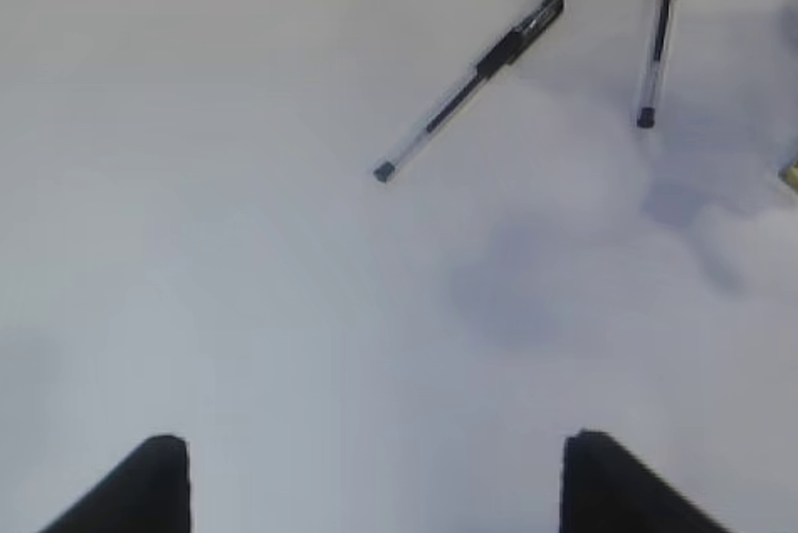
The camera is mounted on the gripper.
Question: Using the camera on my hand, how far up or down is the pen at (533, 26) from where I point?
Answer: 37 millimeters up.

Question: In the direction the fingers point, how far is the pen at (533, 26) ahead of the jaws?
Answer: 371 millimeters.

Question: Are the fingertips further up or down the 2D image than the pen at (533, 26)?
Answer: Down.

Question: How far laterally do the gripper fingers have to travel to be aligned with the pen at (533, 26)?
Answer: 90 millimeters to the right.

